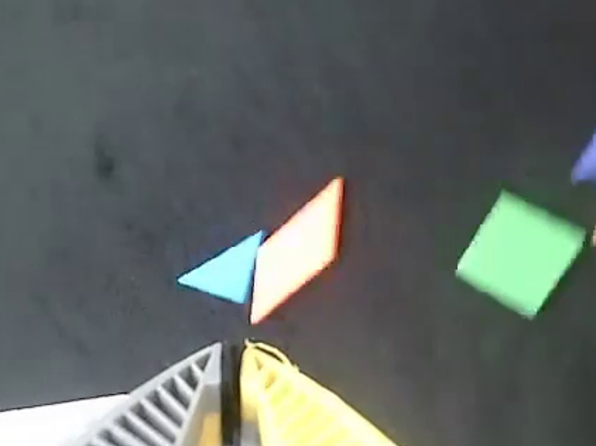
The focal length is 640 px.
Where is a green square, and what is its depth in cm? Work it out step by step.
Pixel: (523, 249)
Opposite edges: (494, 297), (546, 211)
Size in pixels = sqrt((546 - 494)^2 + (297 - 211)^2) = 100 px
True size ≈ 3.8 cm
Depth = focal length * true size / size in pixels = 640 * 3.8 / 100 = 24.3 cm
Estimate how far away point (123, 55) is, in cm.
29.2
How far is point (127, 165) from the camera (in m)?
0.297
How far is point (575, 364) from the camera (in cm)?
25.2
